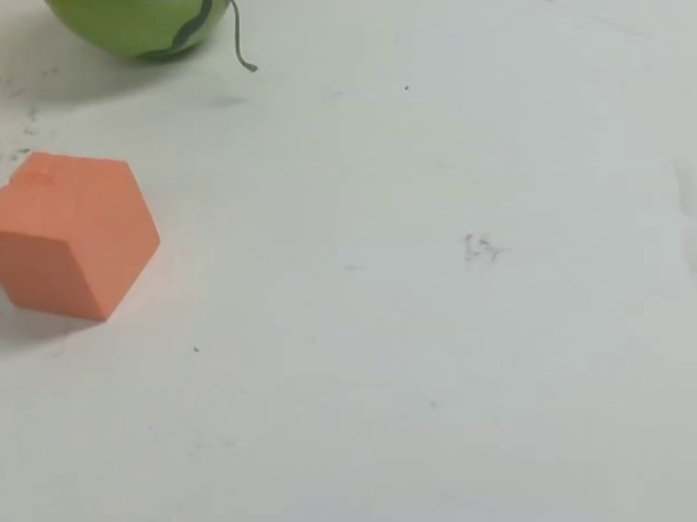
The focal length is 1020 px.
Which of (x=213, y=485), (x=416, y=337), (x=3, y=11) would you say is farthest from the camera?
(x=3, y=11)

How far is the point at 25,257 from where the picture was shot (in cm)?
31.0

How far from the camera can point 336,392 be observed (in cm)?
28.4

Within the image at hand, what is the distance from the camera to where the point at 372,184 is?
0.344 meters

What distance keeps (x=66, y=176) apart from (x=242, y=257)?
5.9 cm

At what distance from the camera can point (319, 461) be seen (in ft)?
0.881

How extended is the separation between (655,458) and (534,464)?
3.0 centimetres

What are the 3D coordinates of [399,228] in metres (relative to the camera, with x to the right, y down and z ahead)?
(0.016, -0.010, 0.326)

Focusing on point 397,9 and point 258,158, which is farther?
point 397,9

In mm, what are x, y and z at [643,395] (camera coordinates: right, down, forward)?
(77, 35, 263)

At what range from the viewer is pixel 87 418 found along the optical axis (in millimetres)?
295

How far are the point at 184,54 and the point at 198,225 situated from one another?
10.9 centimetres

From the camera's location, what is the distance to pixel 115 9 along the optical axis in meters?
0.383

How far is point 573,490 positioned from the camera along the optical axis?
0.248m

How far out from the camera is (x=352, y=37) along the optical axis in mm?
411

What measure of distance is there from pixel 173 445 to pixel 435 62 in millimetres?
184

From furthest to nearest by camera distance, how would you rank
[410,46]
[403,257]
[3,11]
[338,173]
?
[3,11] → [410,46] → [338,173] → [403,257]

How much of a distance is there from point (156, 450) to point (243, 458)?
0.082 feet

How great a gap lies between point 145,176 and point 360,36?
10.6 centimetres

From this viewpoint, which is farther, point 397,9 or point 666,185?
point 397,9

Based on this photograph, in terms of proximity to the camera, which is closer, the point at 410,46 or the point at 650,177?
the point at 650,177

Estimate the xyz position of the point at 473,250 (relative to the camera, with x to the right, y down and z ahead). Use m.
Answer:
(0.039, -0.003, 0.312)

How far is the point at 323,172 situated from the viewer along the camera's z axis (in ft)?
1.159
